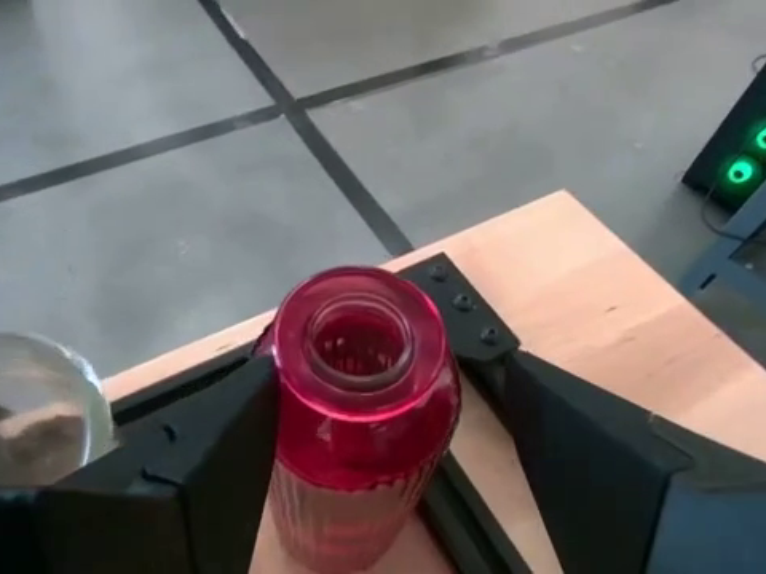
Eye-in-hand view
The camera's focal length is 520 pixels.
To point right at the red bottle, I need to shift 0.8 cm to the left and 0.3 cm up.
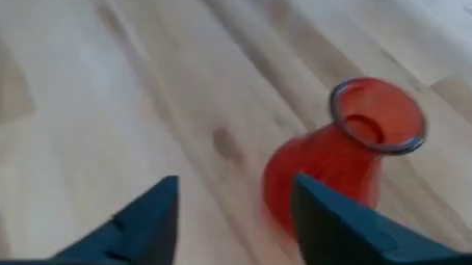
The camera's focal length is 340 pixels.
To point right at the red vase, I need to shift 7.2 cm to the right and 0.1 cm up.
